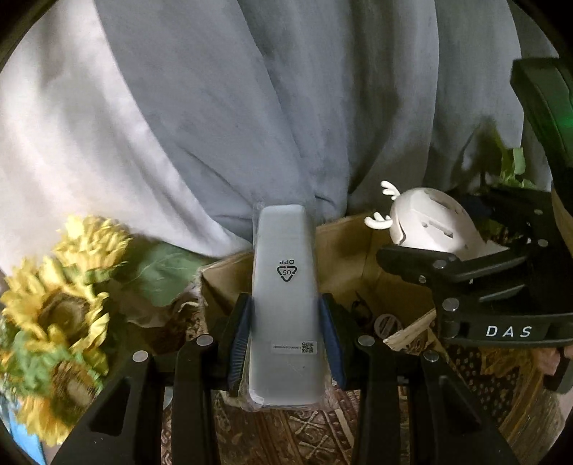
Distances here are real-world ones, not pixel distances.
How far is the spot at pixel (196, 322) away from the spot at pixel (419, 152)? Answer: Approx. 40.9 cm
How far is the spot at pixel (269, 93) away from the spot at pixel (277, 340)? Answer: Approx. 17.7 cm
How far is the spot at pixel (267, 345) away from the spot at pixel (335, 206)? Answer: Approx. 22.8 cm
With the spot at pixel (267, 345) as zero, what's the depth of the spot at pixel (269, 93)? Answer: Approx. 5.8 cm
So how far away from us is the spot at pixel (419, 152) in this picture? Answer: Approx. 20.7 cm
